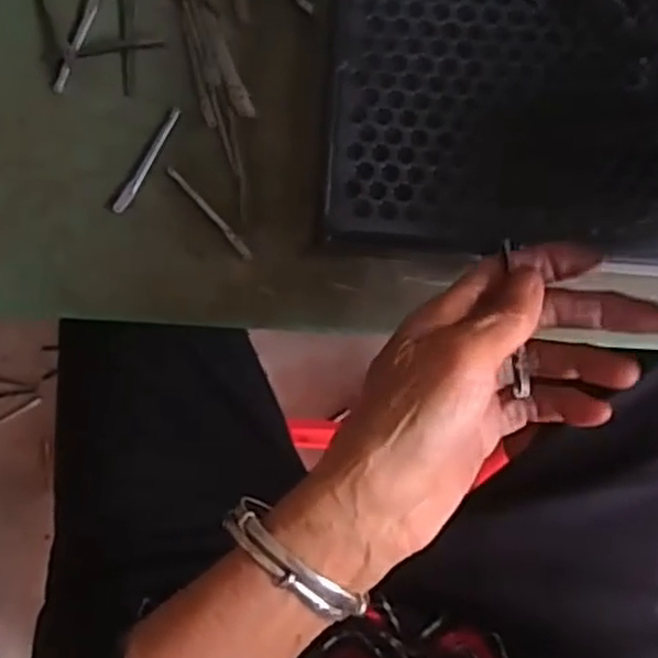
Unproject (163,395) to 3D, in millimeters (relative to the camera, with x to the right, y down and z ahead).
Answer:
(-117, 47, 528)

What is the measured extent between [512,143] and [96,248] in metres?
0.23

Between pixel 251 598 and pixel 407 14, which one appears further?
pixel 407 14

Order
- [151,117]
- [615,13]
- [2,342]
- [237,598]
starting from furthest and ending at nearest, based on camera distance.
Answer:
1. [2,342]
2. [151,117]
3. [615,13]
4. [237,598]

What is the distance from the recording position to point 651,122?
370 mm

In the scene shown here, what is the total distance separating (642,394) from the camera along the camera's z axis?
490mm

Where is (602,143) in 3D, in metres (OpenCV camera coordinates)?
(0.124, -0.085, 0.374)

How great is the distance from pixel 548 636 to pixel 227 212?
30.5cm

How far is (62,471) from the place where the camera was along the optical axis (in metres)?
0.50

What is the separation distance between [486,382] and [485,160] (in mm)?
126

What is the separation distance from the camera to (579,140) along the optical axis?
0.38 m

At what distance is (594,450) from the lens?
0.50m

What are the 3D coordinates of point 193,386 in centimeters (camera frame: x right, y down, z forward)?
(-9.7, 4.1, 53.5)

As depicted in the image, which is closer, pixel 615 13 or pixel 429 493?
pixel 429 493

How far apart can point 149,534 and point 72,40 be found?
1.049ft

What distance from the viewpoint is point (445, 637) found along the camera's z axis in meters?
0.43

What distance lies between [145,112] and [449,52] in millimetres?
169

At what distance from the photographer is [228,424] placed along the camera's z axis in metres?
0.54

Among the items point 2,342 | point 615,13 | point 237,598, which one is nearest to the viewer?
point 237,598

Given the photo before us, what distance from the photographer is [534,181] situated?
1.234ft

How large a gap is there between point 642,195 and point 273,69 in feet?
0.66

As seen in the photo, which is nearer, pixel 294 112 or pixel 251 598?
pixel 251 598

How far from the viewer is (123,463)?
51.5cm
